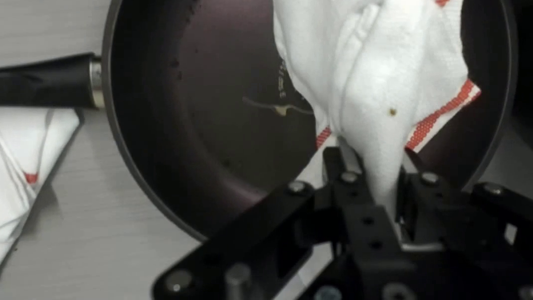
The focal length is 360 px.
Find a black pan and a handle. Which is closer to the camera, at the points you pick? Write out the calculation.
Black pan: pixel (213, 145), depth: about 34.3 cm
Handle: pixel (58, 82), depth: about 26.5 cm
Depths: 26.5 < 34.3
Closer to the camera: handle
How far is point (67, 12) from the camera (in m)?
0.324
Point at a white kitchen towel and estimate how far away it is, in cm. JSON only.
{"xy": [26, 134], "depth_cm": 31.6}
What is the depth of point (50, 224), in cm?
35.3
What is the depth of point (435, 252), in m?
0.099
